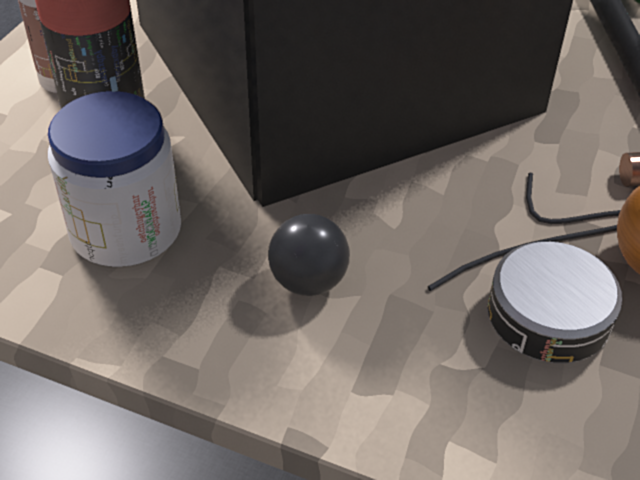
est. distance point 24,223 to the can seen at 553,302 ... 390mm.
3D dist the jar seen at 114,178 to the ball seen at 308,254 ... 136mm.
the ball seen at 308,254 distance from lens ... 616mm.
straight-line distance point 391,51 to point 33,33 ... 307mm.
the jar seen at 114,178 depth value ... 610mm.
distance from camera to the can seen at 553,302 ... 610mm.
